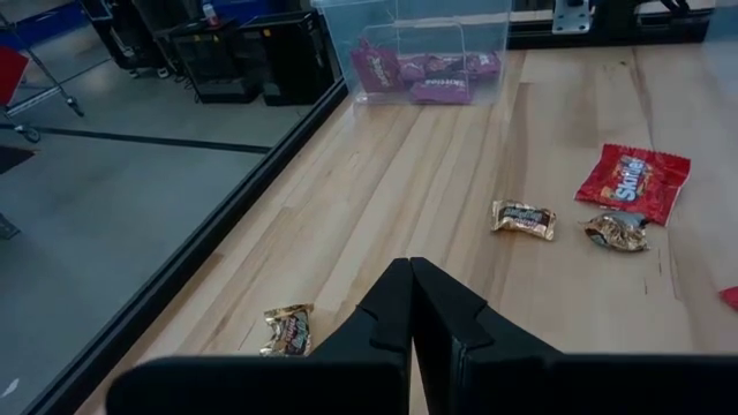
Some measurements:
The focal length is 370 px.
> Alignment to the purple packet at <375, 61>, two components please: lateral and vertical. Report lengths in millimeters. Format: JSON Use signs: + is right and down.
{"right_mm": -6, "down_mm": -73}
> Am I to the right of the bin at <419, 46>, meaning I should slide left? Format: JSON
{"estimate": false}
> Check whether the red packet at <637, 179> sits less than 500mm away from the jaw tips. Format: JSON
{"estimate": true}
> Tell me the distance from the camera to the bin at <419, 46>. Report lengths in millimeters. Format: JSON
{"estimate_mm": 464}
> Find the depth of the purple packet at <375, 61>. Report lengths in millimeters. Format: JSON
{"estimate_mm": 497}
